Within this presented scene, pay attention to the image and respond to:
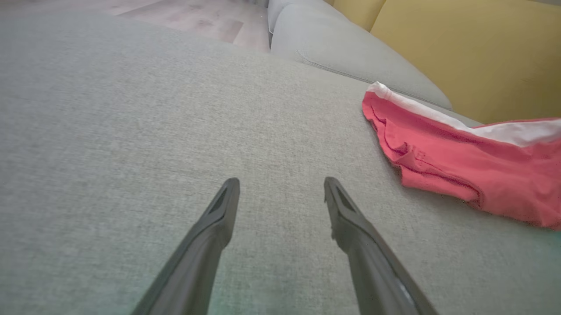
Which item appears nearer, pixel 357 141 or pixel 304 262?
pixel 304 262

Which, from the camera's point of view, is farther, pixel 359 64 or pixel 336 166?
pixel 359 64

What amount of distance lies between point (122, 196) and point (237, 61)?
22.3 cm

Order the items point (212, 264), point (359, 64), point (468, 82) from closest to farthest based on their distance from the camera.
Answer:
point (212, 264) → point (359, 64) → point (468, 82)

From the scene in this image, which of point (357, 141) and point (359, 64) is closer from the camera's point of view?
point (357, 141)

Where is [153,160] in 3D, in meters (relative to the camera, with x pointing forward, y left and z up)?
(0.134, 0.081, 0.004)

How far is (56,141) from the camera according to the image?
0.12m

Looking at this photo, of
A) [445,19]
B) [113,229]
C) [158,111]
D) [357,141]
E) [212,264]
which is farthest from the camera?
[445,19]

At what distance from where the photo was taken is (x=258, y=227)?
0.13m

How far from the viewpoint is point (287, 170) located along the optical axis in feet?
0.52

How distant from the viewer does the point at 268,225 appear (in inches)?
5.04

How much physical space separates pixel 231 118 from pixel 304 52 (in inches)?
19.41

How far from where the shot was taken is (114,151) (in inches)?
5.14

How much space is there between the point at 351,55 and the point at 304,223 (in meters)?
0.62

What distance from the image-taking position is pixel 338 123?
222mm

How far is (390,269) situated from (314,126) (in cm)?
16.0

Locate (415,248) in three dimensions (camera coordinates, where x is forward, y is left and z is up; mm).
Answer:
(146, -94, -56)

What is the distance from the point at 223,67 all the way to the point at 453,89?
85.2 cm

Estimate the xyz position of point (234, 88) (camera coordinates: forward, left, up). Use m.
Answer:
(0.217, 0.047, 0.080)

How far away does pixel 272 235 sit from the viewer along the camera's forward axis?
12.5 centimetres

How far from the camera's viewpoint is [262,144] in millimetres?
169

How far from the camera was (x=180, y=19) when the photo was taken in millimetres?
1561

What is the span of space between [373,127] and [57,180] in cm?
25.9
